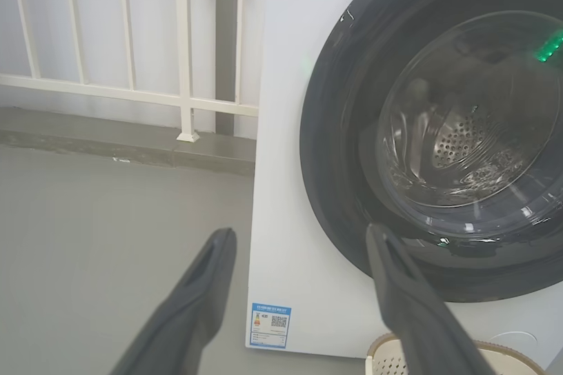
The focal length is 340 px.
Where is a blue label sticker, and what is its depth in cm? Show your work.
Location: (270, 317)
Opposite edges: (250, 324), (287, 328)
Size in the image = sqrt((287 - 250)^2 + (328 - 324)^2) = 37 px
True size: about 6.5 cm
Distance = focal length * true size / size in the image = 340 * 6.5 / 37 = 59.7 cm
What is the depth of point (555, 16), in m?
0.363
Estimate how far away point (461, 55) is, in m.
0.418
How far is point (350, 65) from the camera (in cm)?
37.8
